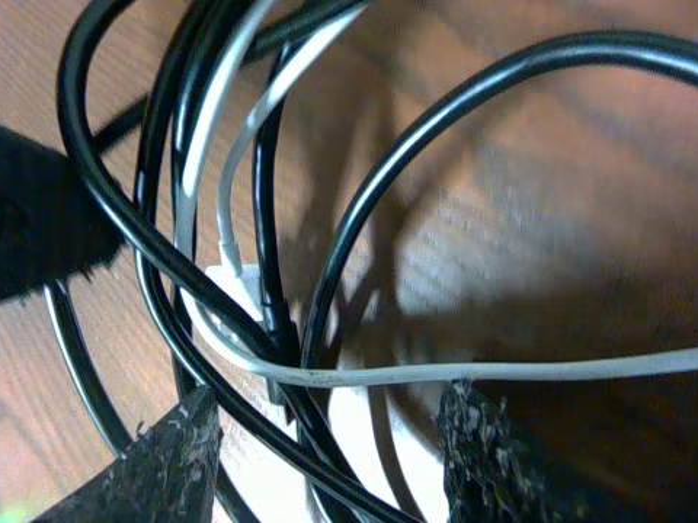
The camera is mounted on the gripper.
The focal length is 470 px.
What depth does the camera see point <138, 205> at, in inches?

3.5 in

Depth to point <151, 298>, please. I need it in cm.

9.3 cm

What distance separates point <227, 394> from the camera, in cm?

9.8 cm

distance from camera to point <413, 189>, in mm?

102 mm

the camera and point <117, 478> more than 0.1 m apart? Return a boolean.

false

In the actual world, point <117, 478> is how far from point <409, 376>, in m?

0.062 m

